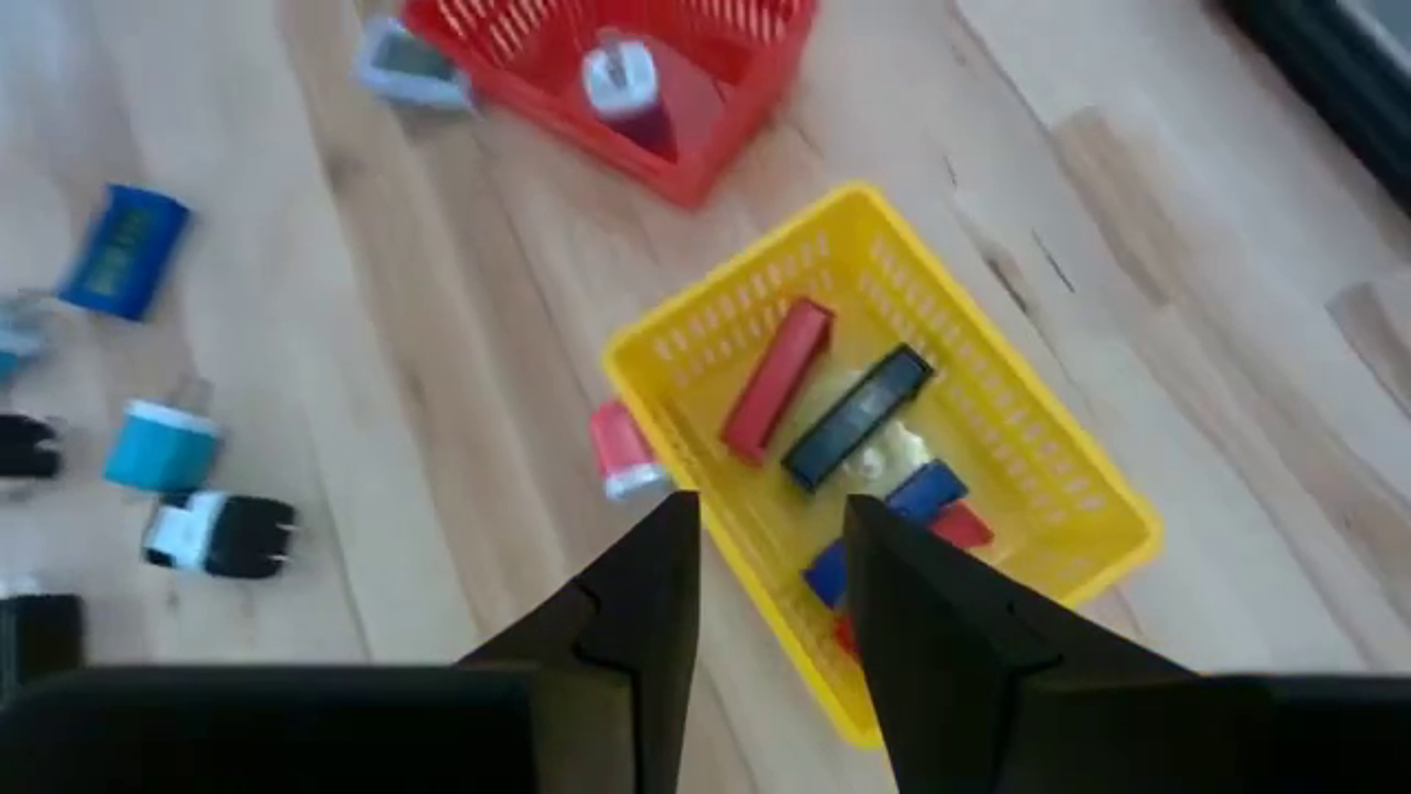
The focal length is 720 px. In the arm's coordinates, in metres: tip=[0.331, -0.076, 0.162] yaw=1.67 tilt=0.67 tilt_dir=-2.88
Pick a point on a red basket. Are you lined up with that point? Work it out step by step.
Red basket: at (722, 43)
Spot straight below the gripper: (792, 582)
Gap right in the image ≈ -0.024 m
Gap up in the image ≈ 0.250 m
Image right, in the arm's axes = (cos(yaw), sin(yaw)) = (cos(1.67), sin(1.67)) = (-0.099, 0.995)
Image up, in the arm's axes = (-sin(yaw), cos(yaw)) = (-0.995, -0.099)
Move = gap right · image right + gap up · image up = -0.024 · (-0.099, 0.995) + 0.250 · (-0.995, -0.099) = (-0.246, -0.049) m
Target = tip + move = (0.331, -0.076) + (-0.246, -0.049) = (0.085, -0.125) m
Distance to move = √((-0.246)² + (-0.049)²) = 0.251 m
Lined up (within 0.02 m)? 0.251 ≥ 0.02, so no
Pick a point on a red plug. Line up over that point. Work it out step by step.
Red plug: at (801, 338)
Spot straight below the gripper: (792, 582)
Gap right in the image ≈ 0.006 m
Gap up in the image ≈ 0.085 m
Image right, in the arm's axes = (cos(yaw), sin(yaw)) = (cos(1.67), sin(1.67)) = (-0.099, 0.995)
Image up, in the arm's axes = (-sin(yaw), cos(yaw)) = (-0.995, -0.099)
Move = gap right · image right + gap up · image up = 0.006 · (-0.099, 0.995) + 0.085 · (-0.995, -0.099) = (-0.085, -0.002) m
Target = tip + move = (0.331, -0.076) + (-0.085, -0.002) = (0.246, -0.078) m
Distance to move = √((-0.085)² + (-0.002)²) = 0.085 m
Lined up already (within 0.02 m)? 0.085 ≥ 0.02, so no
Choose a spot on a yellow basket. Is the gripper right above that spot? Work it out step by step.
Yellow basket: at (845, 256)
Spot straight below the gripper: (792, 582)
Gap right in the image ≈ 0.025 m
Gap up in the image ≈ 0.122 m
Image right, in the arm's axes = (cos(yaw), sin(yaw)) = (cos(1.67), sin(1.67)) = (-0.099, 0.995)
Image up, in the arm's axes = (-sin(yaw), cos(yaw)) = (-0.995, -0.099)
Move = gap right · image right + gap up · image up = 0.025 · (-0.099, 0.995) + 0.122 · (-0.995, -0.099) = (-0.124, 0.013) m
Target = tip + move = (0.331, -0.076) + (-0.124, 0.013) = (0.207, -0.063) m
Distance to move = √((-0.124)² + 0.013²) = 0.125 m
Lined up (within 0.02 m)? 0.125 ≥ 0.02, so no
